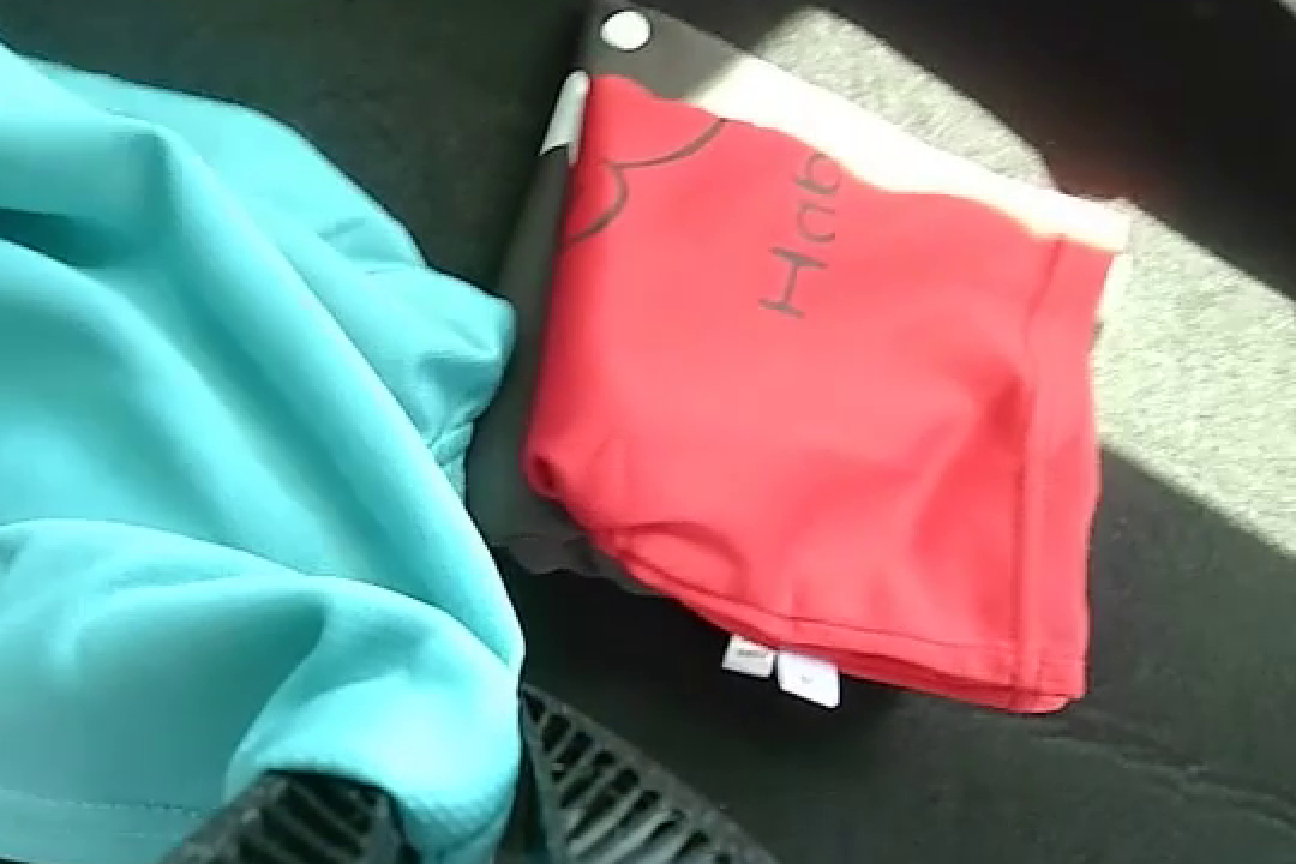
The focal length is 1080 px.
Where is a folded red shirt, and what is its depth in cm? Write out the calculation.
Location: (841, 423)
Edges: (510, 257), (1093, 513)
Size in pixels = √((1093 − 510)² + (513 − 257)²) = 637 px
Real size ≈ 16.8 cm
Distance = focal length × real size ÷ size in pixels = 1080 × 16.8 ÷ 637 = 28.5 cm
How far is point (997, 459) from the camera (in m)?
0.29
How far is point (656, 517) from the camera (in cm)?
23.6
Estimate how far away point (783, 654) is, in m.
0.27
